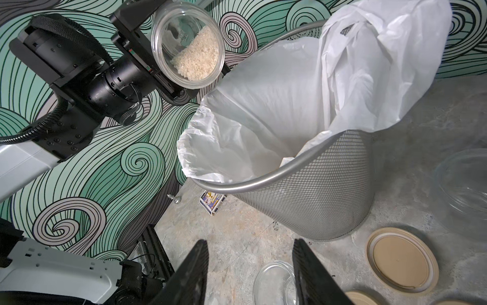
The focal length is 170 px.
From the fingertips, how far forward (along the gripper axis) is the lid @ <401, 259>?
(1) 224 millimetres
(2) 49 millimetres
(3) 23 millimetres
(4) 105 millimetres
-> (4)
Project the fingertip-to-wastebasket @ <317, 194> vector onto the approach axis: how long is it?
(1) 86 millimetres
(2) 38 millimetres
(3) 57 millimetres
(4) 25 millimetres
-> (1)
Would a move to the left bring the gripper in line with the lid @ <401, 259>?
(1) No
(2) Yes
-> (1)
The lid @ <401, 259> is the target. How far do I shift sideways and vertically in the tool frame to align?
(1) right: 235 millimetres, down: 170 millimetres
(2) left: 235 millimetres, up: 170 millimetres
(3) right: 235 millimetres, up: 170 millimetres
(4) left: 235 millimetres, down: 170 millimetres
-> (1)
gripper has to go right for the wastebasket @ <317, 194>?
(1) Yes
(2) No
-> (1)
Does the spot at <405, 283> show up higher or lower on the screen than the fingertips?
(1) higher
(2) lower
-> (2)
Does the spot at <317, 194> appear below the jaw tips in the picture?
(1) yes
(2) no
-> (2)
